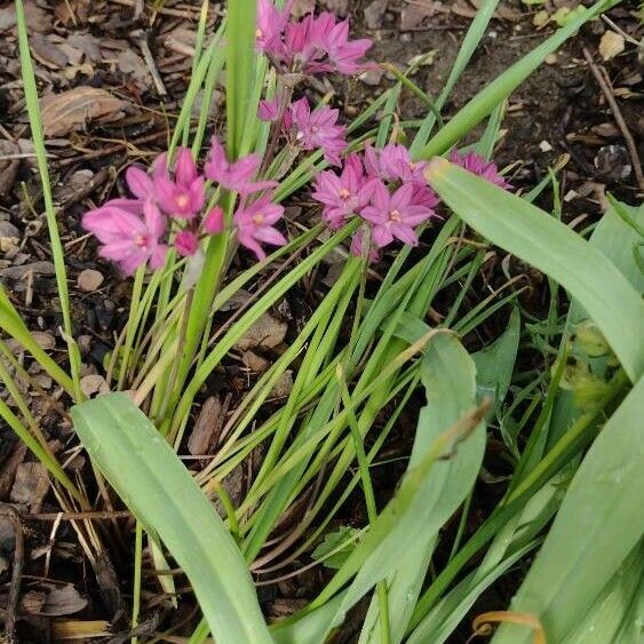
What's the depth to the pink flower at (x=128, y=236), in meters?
That's 0.365 meters.
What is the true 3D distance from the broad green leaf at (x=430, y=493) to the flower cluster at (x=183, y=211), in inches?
4.3 inches or so.
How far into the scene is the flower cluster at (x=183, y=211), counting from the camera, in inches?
That's 14.0 inches.
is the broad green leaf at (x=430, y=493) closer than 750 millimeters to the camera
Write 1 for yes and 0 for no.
1
